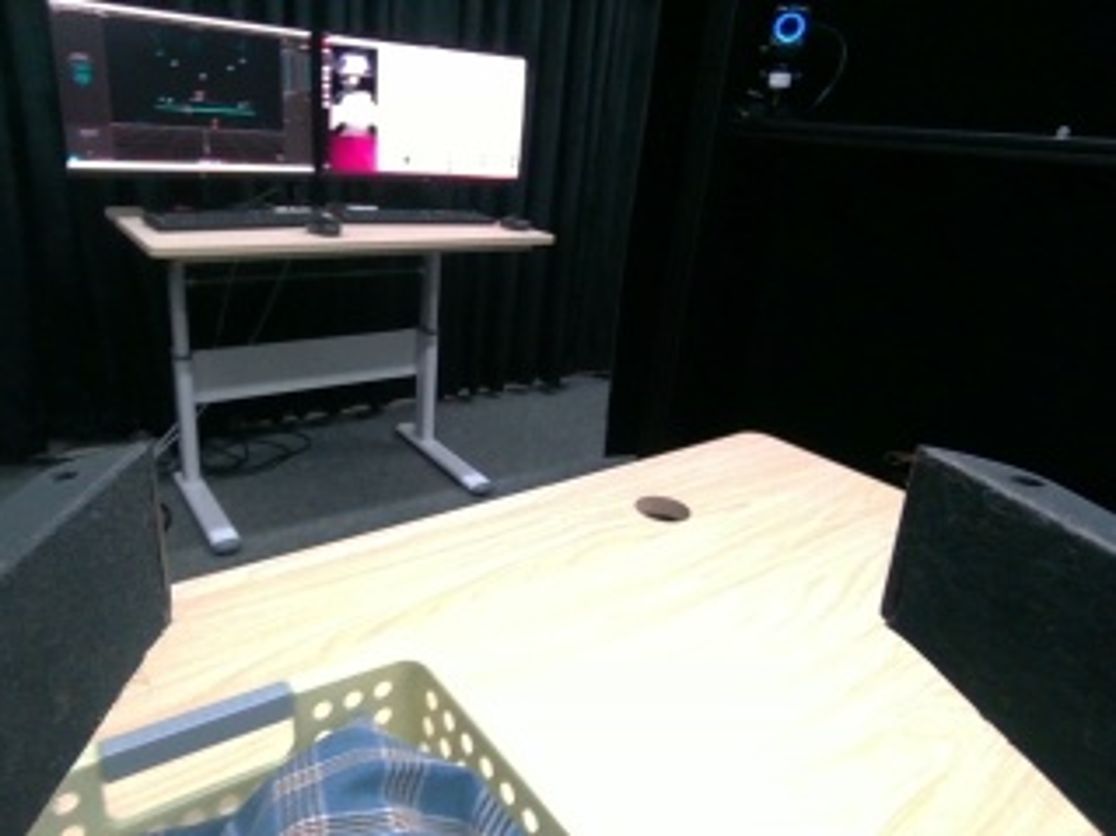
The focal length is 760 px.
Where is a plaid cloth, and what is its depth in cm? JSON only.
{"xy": [358, 788], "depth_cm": 28.9}
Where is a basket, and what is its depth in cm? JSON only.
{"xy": [393, 694], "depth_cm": 36.0}
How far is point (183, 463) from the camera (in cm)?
208.9
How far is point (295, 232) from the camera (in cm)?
178.9
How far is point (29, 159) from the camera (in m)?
1.965
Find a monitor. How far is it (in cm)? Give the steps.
Pixel: (183, 85)
Edges: (57, 87), (309, 87)
Size in the image = 309 - 57 = 252 px
Real size: about 60.2 cm
Distance = focal length * real size / size in the image = 760 * 60.2 / 252 = 181.6 cm
